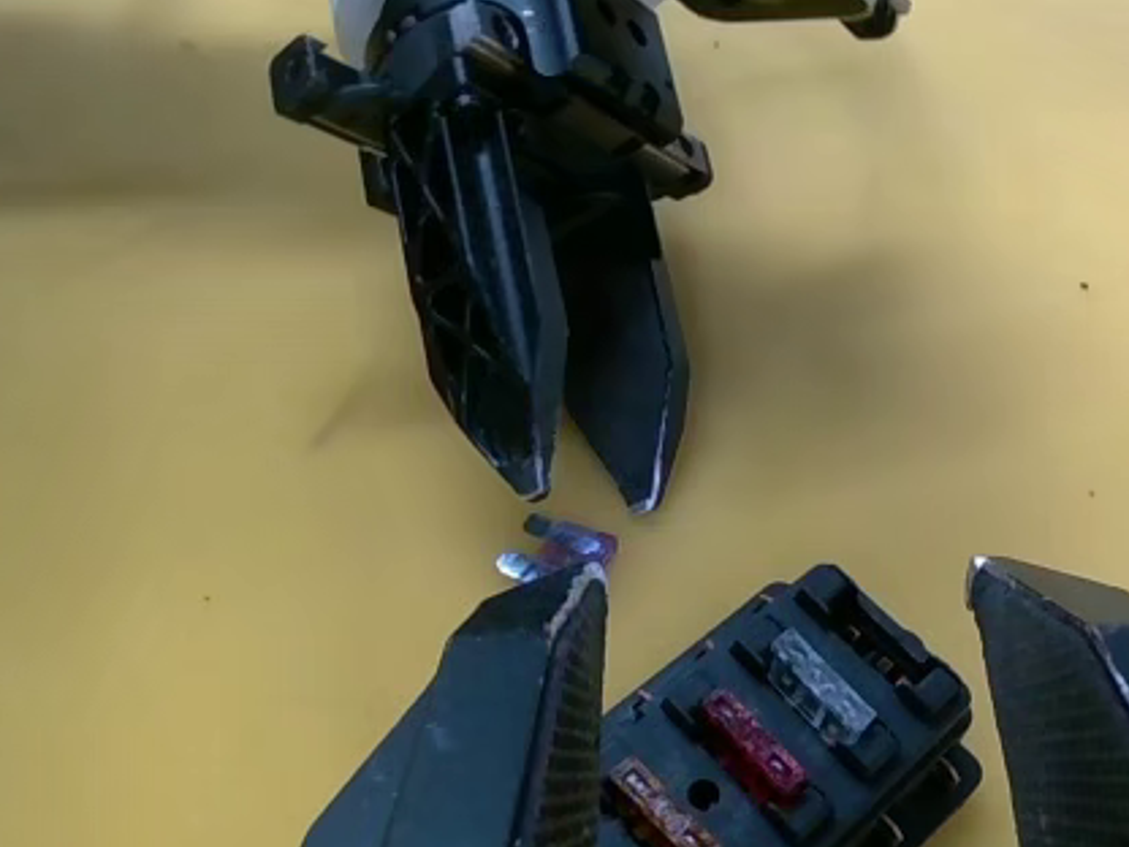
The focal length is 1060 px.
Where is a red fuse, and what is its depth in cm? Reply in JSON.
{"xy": [755, 756], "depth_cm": 16.6}
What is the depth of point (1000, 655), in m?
0.10
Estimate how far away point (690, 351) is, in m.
0.24
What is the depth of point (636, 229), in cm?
23.7
